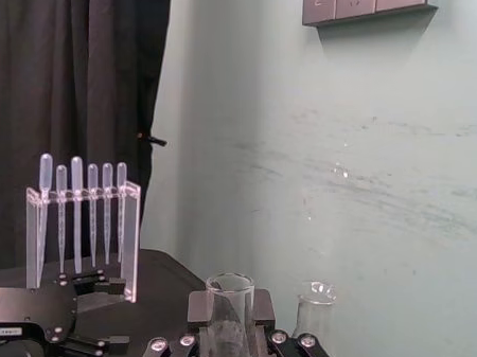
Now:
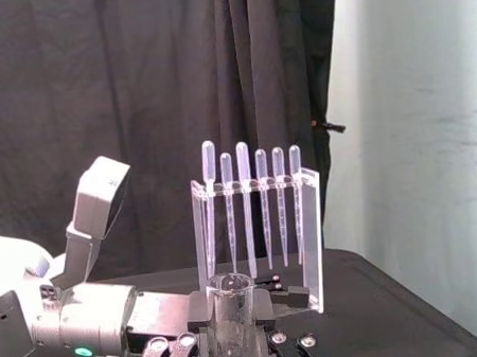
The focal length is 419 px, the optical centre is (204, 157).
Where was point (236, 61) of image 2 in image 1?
[73, 72]
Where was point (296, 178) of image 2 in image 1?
[121, 190]
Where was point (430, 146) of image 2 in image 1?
[231, 166]
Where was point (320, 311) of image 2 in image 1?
[133, 301]
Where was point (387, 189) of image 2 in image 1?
[196, 198]
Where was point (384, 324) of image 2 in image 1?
[181, 308]
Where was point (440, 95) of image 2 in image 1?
[240, 126]
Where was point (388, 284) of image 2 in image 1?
[188, 277]
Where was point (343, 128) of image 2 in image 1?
[165, 143]
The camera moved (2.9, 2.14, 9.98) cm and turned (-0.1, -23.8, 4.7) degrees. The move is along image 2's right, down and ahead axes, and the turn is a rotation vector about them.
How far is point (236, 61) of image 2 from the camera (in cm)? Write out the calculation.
Match in image 1: (73, 72)
Lens distortion: small
Without the rotation = (73, 72) rotated by (0.1, 23.8, -4.7) degrees = (245, 78)
Shift in y = 78 - 61 = 17 px
Pixels from centre = 78 - 157 = -79 px
Depth = (focal length * move down - pixels from centre * move ahead) / shift = (419 * 2.14 - (-79) * 9.98) / 17 = (896.66 - (-788.42)) / 17 = 1685.08 / 17 = 99.1 cm
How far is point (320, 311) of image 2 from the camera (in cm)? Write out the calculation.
Match in image 1: (133, 301)
Lens distortion: small
Without the rotation = (133, 301) rotated by (0.1, 23.8, -4.7) degrees = (322, 302)
Shift in y = 302 - 311 = -9 px, too small to triangulate
Estimated depth ≈ 56.2 cm
